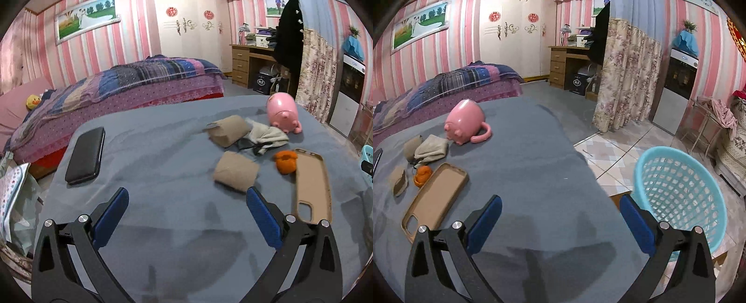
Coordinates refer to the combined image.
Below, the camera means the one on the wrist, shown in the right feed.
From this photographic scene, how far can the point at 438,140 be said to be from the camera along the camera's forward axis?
22.4 centimetres

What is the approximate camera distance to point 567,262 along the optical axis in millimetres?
114

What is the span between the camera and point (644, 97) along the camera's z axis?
1203 mm

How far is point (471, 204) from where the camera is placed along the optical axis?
6.11 inches

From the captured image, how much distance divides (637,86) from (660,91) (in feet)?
2.077

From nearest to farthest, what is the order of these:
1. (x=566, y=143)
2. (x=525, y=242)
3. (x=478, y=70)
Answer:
(x=525, y=242) < (x=566, y=143) < (x=478, y=70)

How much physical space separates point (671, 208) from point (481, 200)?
454 mm

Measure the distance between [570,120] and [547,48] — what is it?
2.110 meters

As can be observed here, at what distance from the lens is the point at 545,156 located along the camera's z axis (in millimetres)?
229

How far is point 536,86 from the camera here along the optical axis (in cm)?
234.6

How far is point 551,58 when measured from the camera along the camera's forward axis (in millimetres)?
2041

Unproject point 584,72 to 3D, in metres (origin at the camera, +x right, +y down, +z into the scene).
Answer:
(0.383, -1.242, 1.942)

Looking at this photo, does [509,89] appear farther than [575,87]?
No

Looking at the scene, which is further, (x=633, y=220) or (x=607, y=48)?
(x=607, y=48)

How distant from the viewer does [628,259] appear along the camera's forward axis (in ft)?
0.369

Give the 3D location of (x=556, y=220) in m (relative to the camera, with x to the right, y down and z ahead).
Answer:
(-0.004, 0.077, 0.152)

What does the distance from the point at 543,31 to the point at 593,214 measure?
3.172 m

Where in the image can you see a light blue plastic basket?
(681, 193)
